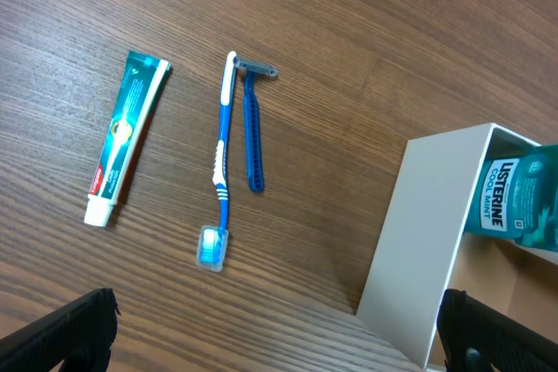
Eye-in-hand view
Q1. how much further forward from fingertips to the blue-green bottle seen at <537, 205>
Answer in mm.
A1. 126 mm

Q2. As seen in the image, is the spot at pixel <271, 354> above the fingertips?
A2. no

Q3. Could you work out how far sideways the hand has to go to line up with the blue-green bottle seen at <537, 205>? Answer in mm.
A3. 175 mm to the right

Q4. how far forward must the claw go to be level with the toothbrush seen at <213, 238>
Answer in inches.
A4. 6.4 in

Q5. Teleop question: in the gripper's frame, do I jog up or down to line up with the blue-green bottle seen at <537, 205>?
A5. down

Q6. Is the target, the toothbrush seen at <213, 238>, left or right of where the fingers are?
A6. left

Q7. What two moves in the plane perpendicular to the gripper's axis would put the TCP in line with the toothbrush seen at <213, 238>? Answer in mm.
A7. 55 mm to the left and 90 mm down

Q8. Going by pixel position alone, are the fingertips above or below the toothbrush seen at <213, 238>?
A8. below

